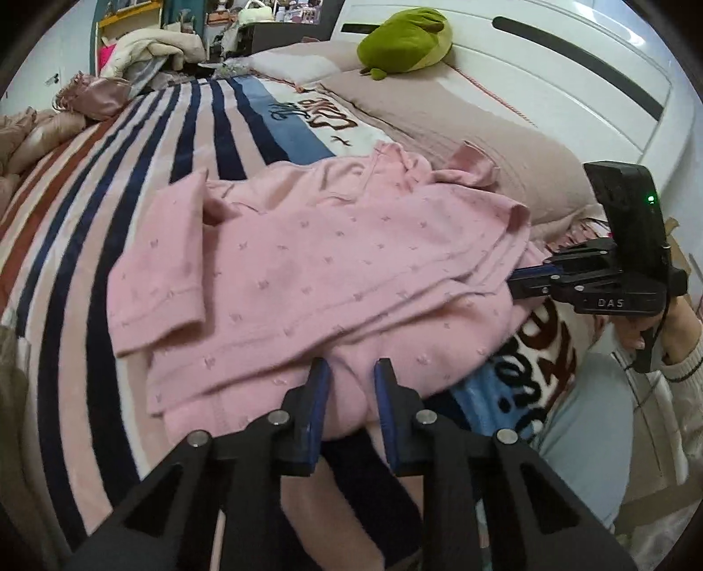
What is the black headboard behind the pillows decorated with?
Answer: The headboard is white, with dark strips.
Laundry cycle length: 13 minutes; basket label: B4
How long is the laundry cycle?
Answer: 13 minutes
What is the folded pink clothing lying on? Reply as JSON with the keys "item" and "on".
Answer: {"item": "pink clothing", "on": "striped blanket"}
Pixel column 229, row 149 — depth in inches? Just the number.
Answer: 12.5
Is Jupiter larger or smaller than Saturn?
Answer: Jupiter is larger than Saturn.
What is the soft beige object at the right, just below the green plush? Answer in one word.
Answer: Pillow
